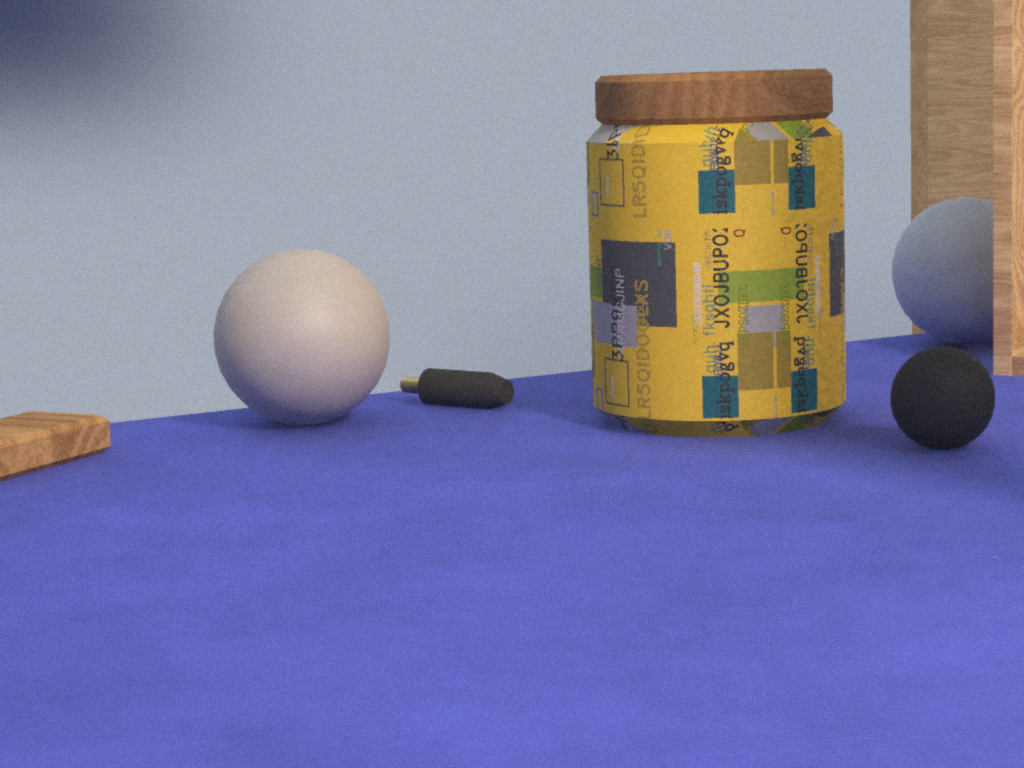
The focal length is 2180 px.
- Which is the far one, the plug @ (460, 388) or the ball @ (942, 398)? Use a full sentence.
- Of the plug @ (460, 388) and the ball @ (942, 398), the more distant from the viewpoint is the plug.
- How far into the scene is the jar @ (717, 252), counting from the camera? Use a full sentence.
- The jar @ (717, 252) has a depth from the camera of 64.4 cm.
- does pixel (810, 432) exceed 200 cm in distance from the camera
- No.
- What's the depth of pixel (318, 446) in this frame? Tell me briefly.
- The distance from the camera to pixel (318, 446) is 66.5 cm.
